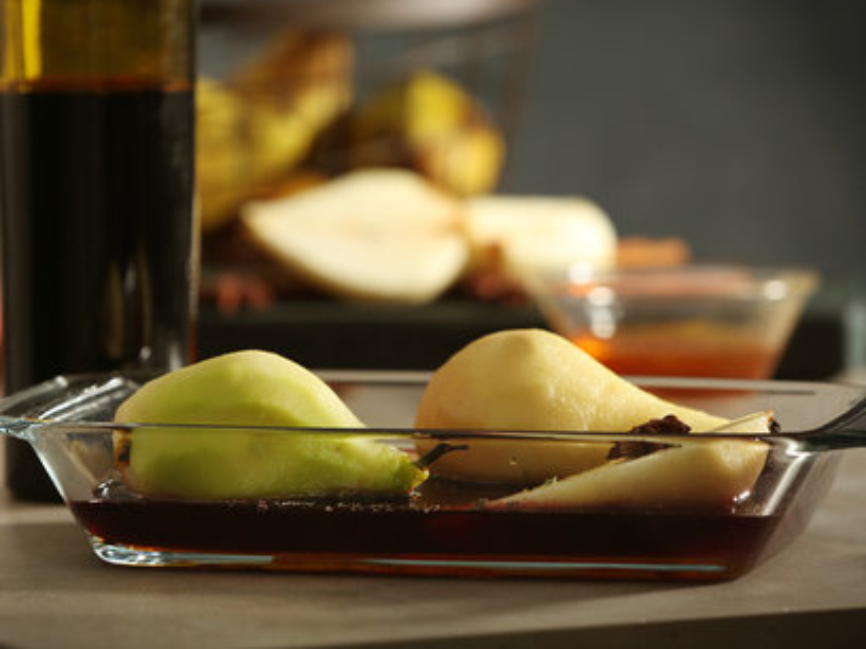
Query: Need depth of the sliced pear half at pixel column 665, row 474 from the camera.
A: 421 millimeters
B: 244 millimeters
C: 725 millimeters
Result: C
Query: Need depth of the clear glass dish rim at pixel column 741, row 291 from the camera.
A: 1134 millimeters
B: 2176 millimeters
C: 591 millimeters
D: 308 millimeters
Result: A
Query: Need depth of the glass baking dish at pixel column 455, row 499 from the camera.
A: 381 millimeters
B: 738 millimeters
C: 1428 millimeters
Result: B
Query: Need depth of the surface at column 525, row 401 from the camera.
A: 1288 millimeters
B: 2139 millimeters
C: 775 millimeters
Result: C
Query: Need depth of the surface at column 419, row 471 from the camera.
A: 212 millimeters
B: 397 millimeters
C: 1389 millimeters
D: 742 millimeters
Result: D
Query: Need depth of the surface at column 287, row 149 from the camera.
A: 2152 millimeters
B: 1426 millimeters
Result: B
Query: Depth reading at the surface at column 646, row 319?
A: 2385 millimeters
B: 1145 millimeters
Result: B
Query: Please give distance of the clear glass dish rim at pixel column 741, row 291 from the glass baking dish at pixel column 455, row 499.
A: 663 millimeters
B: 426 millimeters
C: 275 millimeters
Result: B
